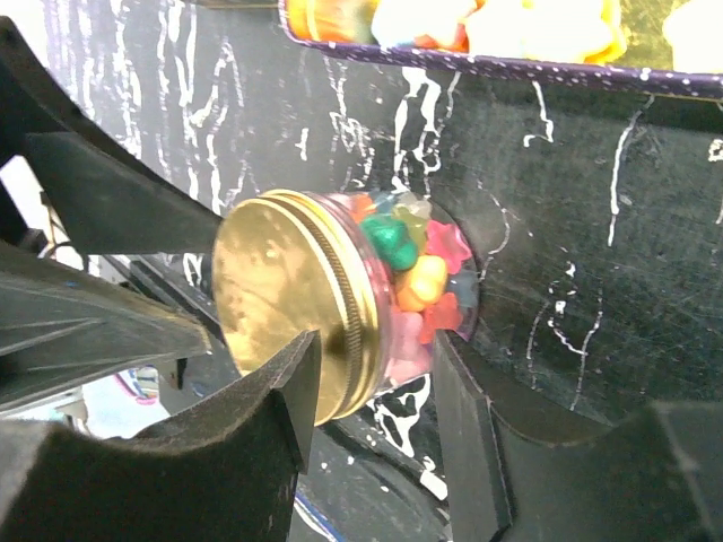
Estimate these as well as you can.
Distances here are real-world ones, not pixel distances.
Question: How far is the spot at (388, 382) located from the spot at (113, 198)?
Answer: 0.142 m.

Question: How far from the camera would you say the spot at (113, 198) is?
Answer: 0.214 m.

Question: Estimate the camera's range to the spot at (418, 44).
Answer: 0.172 m.

Question: Tell me how far into the scene the spot at (327, 117) sits, measured from the camera.
Answer: 0.238 m.

